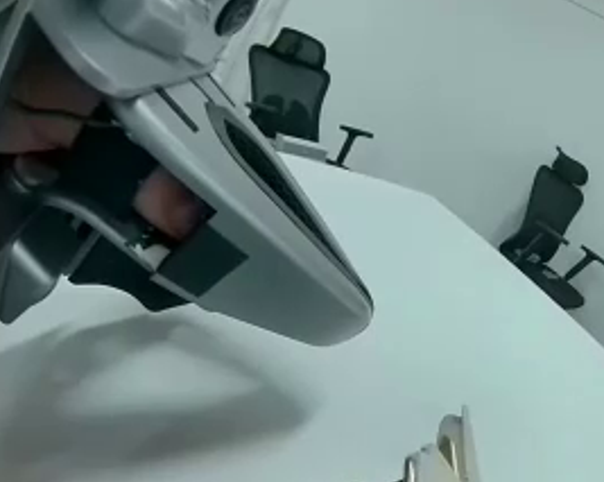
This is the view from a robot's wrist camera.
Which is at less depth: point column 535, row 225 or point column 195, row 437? Point column 195, row 437.
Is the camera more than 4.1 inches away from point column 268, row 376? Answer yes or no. Yes.
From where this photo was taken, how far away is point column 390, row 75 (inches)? Approximately 97.4 inches.
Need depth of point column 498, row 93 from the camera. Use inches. Approximately 78.7 inches.
